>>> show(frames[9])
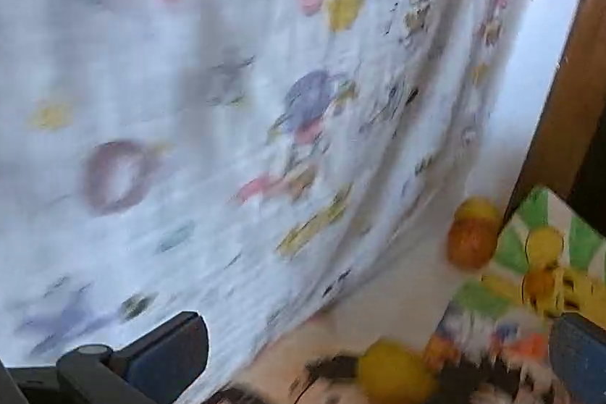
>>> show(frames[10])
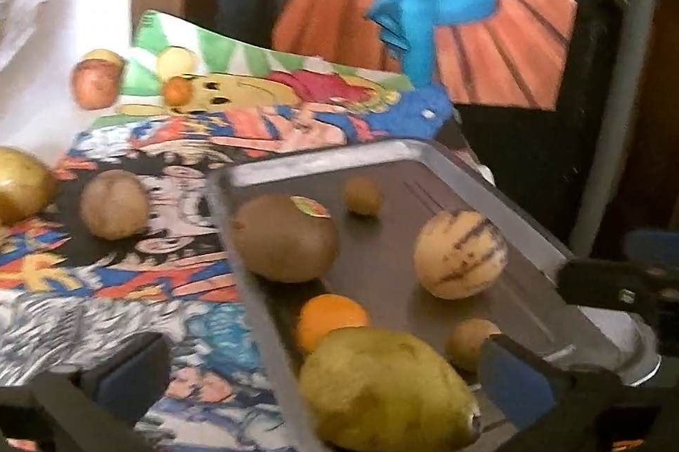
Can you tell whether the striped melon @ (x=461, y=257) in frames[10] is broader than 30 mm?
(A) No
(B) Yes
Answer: (B)
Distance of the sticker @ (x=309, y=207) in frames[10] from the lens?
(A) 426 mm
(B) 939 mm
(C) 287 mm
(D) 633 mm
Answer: (C)
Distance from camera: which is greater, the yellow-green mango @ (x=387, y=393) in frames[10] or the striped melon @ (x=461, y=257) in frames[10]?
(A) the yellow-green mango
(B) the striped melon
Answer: (B)
